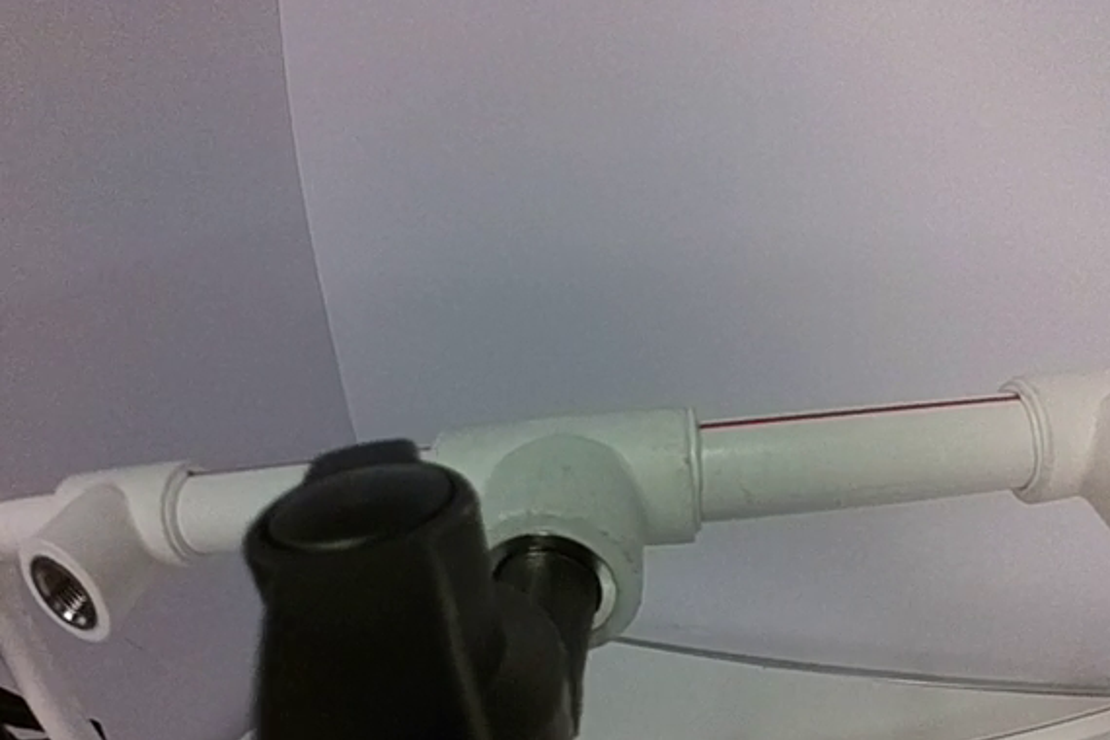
**Question:** Can I get the width of the white pipe at column 824, row 460?
**Answer:** 22 mm

**Question:** So how far away from us is the white pipe at column 824, row 460 in this picture?
[A] 146 mm [B] 95 mm
**Answer:** [A] 146 mm

